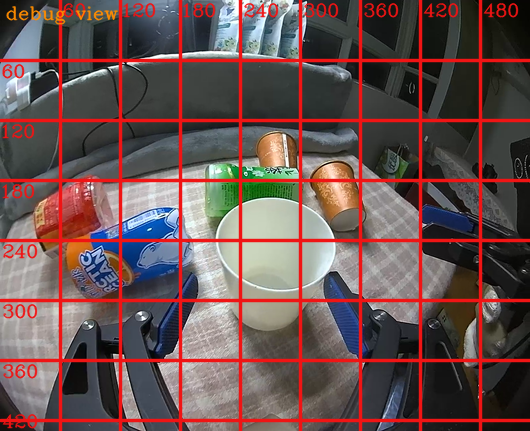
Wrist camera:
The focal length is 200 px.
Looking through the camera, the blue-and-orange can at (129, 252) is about 14.4 cm away.
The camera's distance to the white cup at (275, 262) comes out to 17.8 cm.
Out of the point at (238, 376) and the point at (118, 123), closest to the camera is the point at (238, 376).
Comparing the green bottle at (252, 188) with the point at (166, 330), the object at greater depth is the green bottle at (252, 188).
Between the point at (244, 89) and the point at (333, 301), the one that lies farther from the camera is the point at (244, 89).
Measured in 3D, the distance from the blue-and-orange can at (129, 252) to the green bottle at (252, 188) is 14.5 cm.
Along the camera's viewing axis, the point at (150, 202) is 26.2 cm out.
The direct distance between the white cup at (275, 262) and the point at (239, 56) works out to 34.6 cm.
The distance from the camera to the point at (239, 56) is 27.4 cm.
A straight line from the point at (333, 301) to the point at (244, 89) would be 37.0 cm long.
